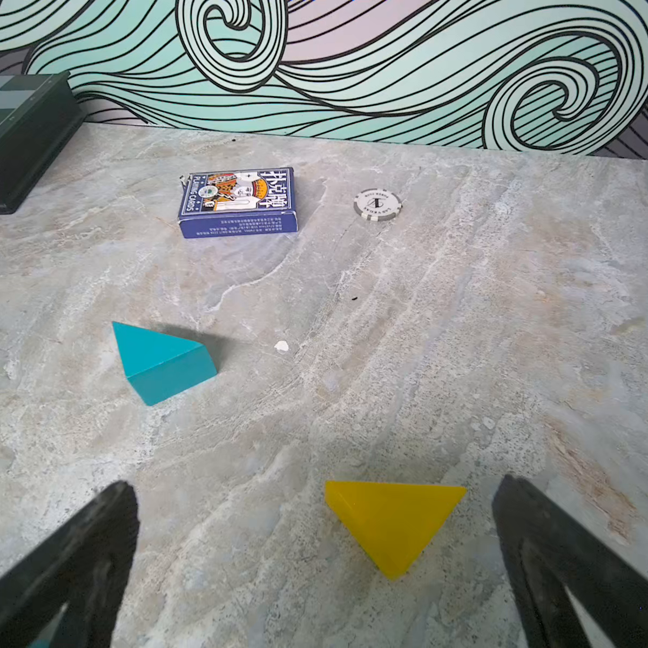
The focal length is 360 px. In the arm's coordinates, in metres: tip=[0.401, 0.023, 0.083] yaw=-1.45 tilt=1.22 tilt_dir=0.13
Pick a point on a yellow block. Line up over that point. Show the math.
Yellow block: pixel (392, 516)
Spot straight below the gripper: (313, 589)
Error right in the image ~ 0.032 m
Error up in the image ~ 0.020 m
Image right, in the arm's axes = (cos(yaw), sin(yaw)) = (cos(-1.45), sin(-1.45)) = (0.121, -0.993)
Image up, in the arm's axes = (-sin(yaw), cos(yaw)) = (0.993, 0.121)
Move = error right * image right + error up * image up = 0.032 * (0.121, -0.993) + 0.020 * (0.993, 0.121) = (0.024, -0.029) m
New position = tip + move = (0.401, 0.023) + (0.024, -0.029) = (0.425, -0.006) m
Distance to move = sqrt(0.024**2 + (-0.029)**2) = 0.038 m
Lined up to begin with (within 0.02 m)? 0.038 >= 0.02, so no
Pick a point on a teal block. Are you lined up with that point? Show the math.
Teal block: pixel (168, 363)
Spot straight below the gripper: (313, 589)
Error right in the image ~ -0.075 m
Error up in the image ~ 0.086 m
Image right, in the arm's axes = (cos(yaw), sin(yaw)) = (cos(-1.45), sin(-1.45)) = (0.121, -0.993)
Image up, in the arm's axes = (-sin(yaw), cos(yaw)) = (0.993, 0.121)
Move = error right * image right + error up * image up = -0.075 * (0.121, -0.993) + 0.086 * (0.993, 0.121) = (0.076, 0.085) m
New position = tip + move = (0.401, 0.023) + (0.076, 0.085) = (0.477, 0.108) m
Distance to move = sqrt(0.076**2 + 0.085**2) = 0.114 m
Lined up (within 0.02 m)? 0.114 >= 0.02, so no
